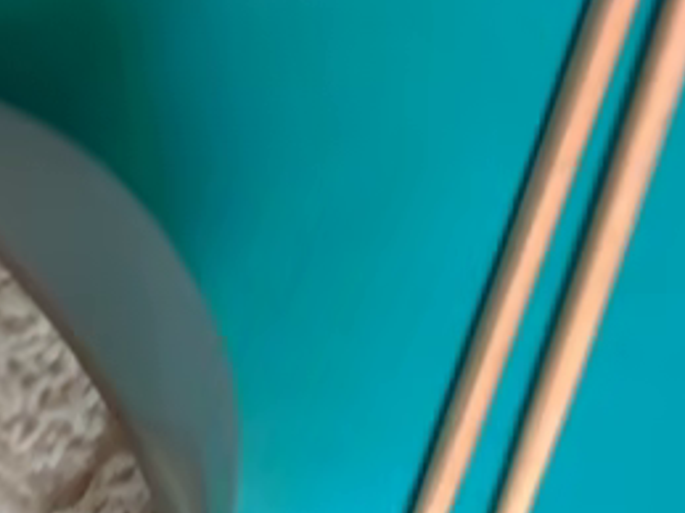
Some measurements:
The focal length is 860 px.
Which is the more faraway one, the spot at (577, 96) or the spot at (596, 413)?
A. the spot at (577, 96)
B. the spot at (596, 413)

B

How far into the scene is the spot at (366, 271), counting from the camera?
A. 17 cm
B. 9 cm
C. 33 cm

A

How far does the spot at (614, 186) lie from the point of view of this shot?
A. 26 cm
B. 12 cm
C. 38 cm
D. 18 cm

D

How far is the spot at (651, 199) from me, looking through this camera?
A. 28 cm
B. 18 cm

B

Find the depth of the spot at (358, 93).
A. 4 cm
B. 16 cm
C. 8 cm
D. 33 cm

B

